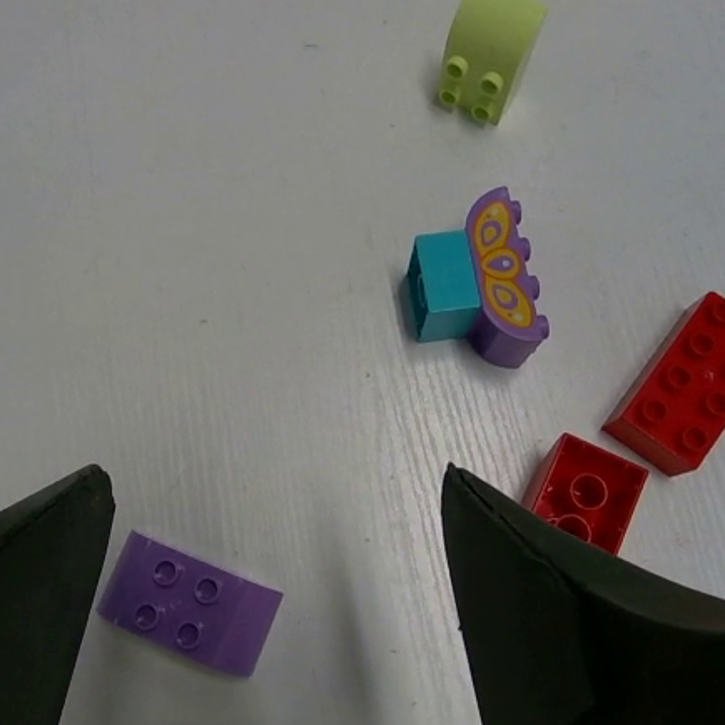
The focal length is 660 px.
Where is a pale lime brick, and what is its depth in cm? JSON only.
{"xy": [491, 47], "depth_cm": 25.7}
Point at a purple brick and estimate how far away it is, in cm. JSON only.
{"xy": [189, 602], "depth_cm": 22.8}
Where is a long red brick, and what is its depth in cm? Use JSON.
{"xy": [695, 381], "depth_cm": 23.6}
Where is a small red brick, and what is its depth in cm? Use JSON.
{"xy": [587, 493], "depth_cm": 22.9}
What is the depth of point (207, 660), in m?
0.223
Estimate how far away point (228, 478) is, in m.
0.257
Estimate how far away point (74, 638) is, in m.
0.128
